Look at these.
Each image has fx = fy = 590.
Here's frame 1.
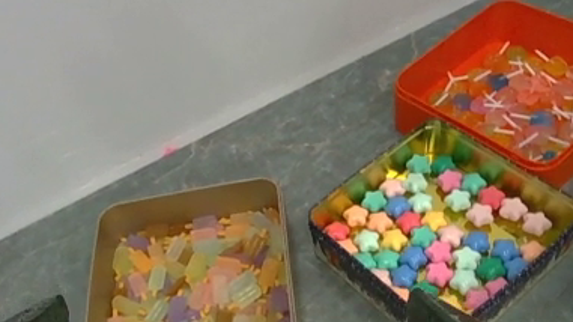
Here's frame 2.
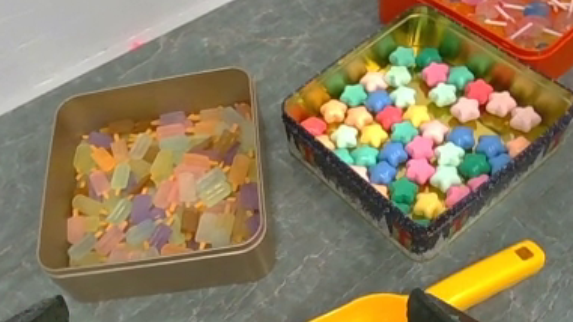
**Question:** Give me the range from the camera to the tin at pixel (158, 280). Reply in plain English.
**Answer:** From the lens, the tin at pixel (158, 280) is about 47.1 cm away.

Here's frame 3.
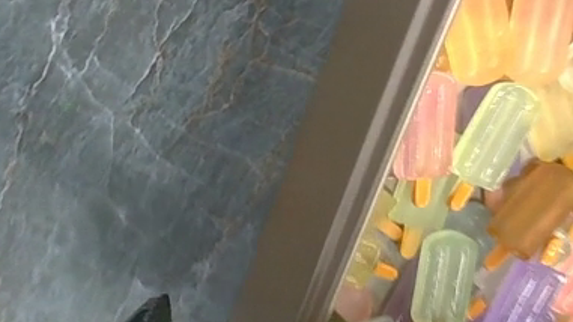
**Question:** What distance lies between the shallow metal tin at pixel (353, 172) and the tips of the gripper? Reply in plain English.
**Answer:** The Euclidean distance from the gripper fingertips to the shallow metal tin at pixel (353, 172) is 5.5 cm.

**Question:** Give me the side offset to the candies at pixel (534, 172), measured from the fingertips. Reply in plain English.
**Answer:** Measured left/right from the fingertips, the candies at pixel (534, 172) sits 8.3 cm to the right.

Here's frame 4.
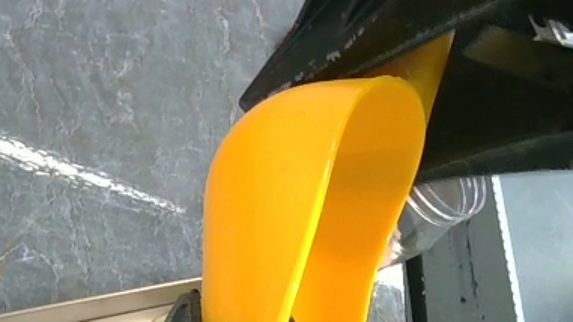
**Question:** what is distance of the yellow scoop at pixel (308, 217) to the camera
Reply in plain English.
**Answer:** Relative to the camera, the yellow scoop at pixel (308, 217) sits at a depth of 10.8 cm.

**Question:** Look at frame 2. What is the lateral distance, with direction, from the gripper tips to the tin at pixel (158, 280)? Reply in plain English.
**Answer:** Relative to the jaws, the side-to-side position of the tin at pixel (158, 280) is 6.5 cm to the left.

